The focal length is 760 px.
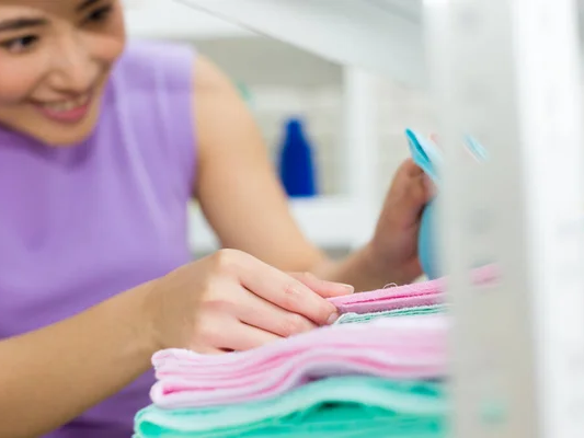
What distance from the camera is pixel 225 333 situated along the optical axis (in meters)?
0.41

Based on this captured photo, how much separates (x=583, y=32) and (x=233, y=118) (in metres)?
0.51

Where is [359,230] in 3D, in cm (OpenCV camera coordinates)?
(11, 2, 121)

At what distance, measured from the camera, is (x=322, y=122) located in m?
1.39

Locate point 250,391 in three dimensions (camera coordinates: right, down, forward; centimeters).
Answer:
(-2, 7, 33)

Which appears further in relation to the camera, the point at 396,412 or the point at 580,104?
the point at 396,412

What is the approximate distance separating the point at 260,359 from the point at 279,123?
1.09 meters

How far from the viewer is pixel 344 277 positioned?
63cm

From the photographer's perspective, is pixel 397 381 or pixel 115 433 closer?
pixel 397 381

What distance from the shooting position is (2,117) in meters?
0.72

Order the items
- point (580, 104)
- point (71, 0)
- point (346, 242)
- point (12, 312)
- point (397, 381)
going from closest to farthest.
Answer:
point (580, 104), point (397, 381), point (71, 0), point (12, 312), point (346, 242)

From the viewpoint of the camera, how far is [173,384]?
0.35 m

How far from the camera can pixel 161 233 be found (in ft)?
2.71

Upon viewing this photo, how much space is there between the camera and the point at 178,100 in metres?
0.90

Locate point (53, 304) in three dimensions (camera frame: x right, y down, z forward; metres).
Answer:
(-0.23, 0.08, 0.74)

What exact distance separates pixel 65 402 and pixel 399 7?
337 mm

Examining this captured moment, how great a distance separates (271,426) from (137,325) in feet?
0.57

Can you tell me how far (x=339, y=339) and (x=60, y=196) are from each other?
0.55m

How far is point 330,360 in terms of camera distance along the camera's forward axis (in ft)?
0.98

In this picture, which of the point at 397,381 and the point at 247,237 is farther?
the point at 247,237

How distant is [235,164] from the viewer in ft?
2.83

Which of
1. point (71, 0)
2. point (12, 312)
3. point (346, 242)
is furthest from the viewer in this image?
point (346, 242)

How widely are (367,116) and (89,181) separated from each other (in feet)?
2.07
